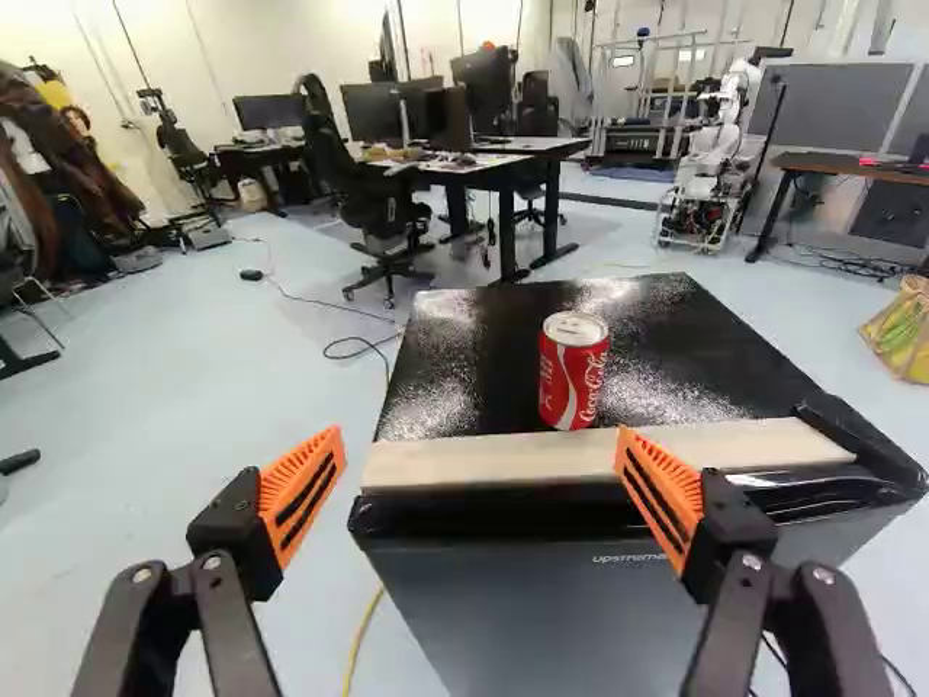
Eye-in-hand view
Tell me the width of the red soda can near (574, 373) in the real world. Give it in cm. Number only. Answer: 5.6
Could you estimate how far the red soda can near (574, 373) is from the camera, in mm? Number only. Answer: 296
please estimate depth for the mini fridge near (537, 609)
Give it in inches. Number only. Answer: 14.6
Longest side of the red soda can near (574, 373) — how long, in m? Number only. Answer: 0.113
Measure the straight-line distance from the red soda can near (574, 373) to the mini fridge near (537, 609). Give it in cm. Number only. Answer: 26.7
